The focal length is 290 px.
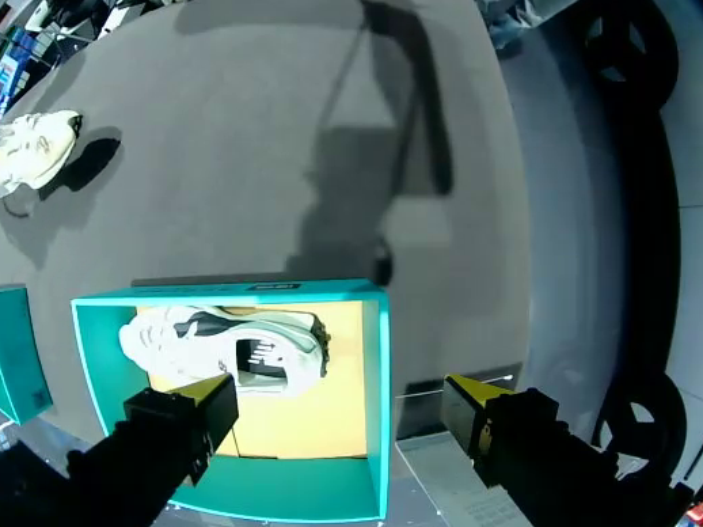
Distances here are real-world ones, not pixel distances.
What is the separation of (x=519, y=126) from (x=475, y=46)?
0.18 m

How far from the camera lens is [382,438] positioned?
25.0 cm

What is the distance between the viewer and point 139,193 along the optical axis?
1.162 feet

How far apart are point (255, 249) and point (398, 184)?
0.699 ft

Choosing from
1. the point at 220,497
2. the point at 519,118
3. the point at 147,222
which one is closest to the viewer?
the point at 220,497

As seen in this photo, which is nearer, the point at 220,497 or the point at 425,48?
the point at 220,497

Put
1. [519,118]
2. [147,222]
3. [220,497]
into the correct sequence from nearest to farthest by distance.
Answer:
[220,497] → [147,222] → [519,118]

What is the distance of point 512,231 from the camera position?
400 mm

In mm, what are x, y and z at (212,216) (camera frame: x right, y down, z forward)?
(-194, -67, 366)

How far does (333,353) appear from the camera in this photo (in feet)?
1.25

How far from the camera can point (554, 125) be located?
403mm

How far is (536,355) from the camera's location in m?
0.41

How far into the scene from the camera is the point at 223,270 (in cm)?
37.0

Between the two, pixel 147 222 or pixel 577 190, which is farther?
pixel 577 190

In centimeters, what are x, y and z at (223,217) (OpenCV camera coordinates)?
(-17.7, -6.4, 36.8)

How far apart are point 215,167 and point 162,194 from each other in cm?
9.6

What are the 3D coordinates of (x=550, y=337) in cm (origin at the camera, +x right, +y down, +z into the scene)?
(35.8, 12.9, 41.5)

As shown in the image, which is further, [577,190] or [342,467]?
[577,190]

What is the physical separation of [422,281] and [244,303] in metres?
0.25

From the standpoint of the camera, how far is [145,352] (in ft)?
0.96

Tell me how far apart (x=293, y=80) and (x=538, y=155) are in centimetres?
42.2

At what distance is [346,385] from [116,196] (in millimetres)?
483

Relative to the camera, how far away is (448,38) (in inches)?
14.94
